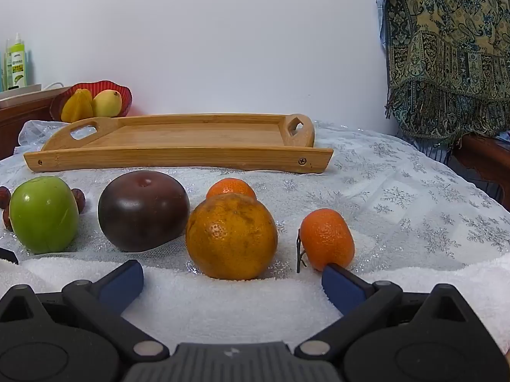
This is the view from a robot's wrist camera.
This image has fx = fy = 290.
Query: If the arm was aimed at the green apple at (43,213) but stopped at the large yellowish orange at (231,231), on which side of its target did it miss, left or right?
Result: right
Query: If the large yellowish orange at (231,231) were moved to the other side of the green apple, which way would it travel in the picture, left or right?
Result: left
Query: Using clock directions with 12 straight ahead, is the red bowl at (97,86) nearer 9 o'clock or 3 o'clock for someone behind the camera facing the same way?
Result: 9 o'clock
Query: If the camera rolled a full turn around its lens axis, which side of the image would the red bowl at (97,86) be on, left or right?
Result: left
